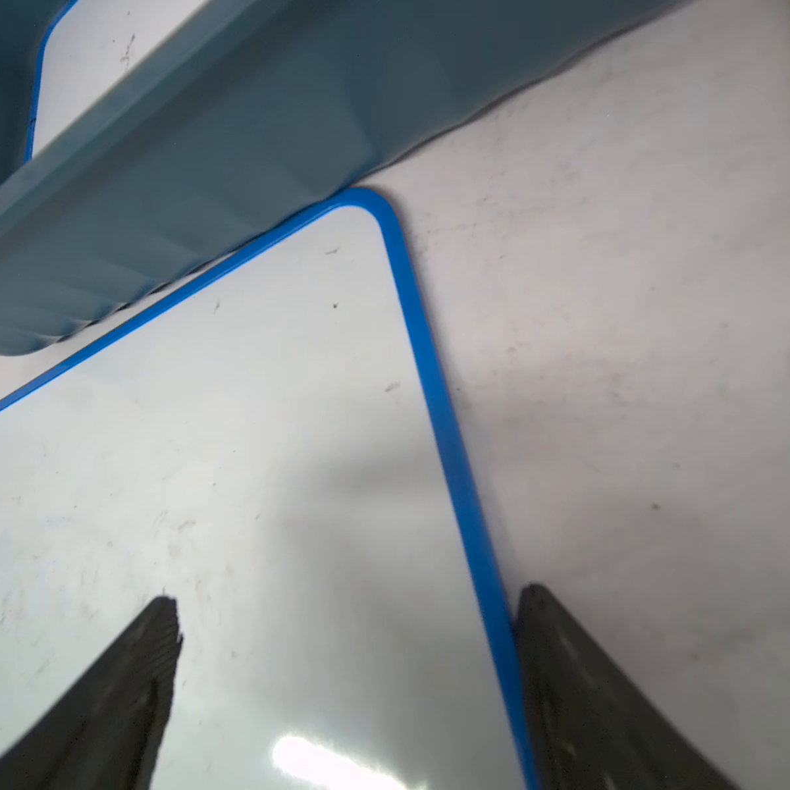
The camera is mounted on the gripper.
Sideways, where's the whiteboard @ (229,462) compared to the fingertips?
0.037 m left
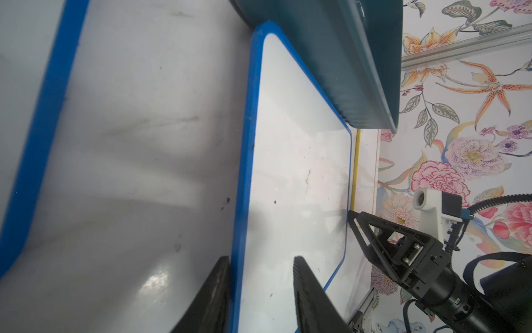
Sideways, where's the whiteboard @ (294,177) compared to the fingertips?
0.026 m right
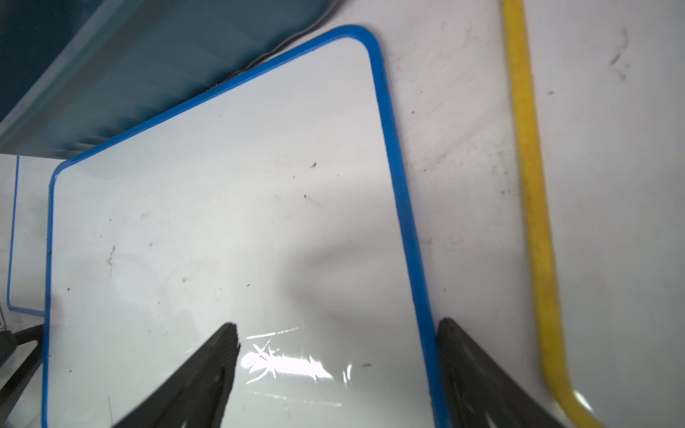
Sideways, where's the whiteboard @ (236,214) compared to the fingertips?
0.061 m left
